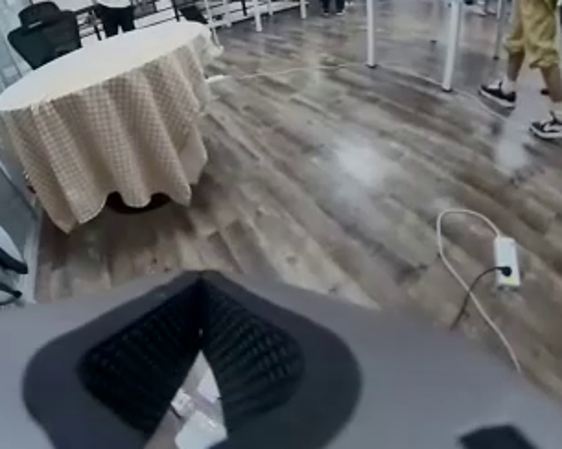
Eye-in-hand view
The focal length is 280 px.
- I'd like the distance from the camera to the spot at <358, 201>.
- Roughly 1.23 meters.
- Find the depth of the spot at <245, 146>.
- The camera is 1.54 meters from the spot at <245, 146>.
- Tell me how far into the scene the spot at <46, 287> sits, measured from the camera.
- It's about 0.99 meters away.
